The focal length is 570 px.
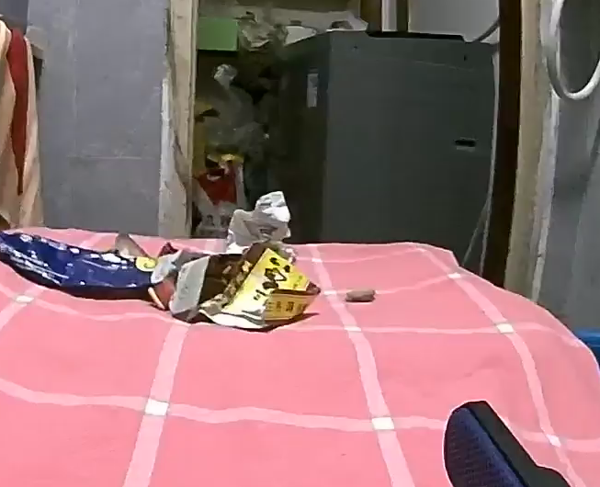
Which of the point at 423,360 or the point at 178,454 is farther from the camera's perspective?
the point at 423,360

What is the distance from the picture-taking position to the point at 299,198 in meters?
1.55

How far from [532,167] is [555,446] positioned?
3.086 ft

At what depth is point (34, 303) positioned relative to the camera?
1.083 ft

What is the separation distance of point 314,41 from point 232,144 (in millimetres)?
632

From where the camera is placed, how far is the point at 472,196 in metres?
1.49

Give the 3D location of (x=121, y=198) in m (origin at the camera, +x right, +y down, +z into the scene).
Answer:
(-0.296, -0.075, 0.905)

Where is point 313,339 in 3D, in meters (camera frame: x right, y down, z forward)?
(0.009, 0.057, 0.332)

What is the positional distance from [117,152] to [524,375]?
755mm

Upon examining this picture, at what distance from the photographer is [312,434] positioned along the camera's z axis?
24.2 centimetres

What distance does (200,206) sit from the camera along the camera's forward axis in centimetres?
185.8

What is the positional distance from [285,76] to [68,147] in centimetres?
90.3

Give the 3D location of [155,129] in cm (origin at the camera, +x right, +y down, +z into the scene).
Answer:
(-23.5, -19.0, 89.7)

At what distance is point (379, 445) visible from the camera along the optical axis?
9.42 inches

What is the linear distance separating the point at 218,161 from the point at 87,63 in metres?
1.06

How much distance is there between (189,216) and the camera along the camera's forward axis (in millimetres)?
970

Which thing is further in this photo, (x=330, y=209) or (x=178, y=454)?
(x=330, y=209)

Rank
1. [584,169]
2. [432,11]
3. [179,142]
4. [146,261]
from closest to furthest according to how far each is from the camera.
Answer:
[146,261] < [179,142] < [584,169] < [432,11]

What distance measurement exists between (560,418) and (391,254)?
0.967 ft

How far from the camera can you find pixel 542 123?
1.07m

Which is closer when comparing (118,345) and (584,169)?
(118,345)

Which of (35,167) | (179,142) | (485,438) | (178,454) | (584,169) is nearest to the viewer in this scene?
(485,438)

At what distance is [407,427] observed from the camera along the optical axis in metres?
0.26
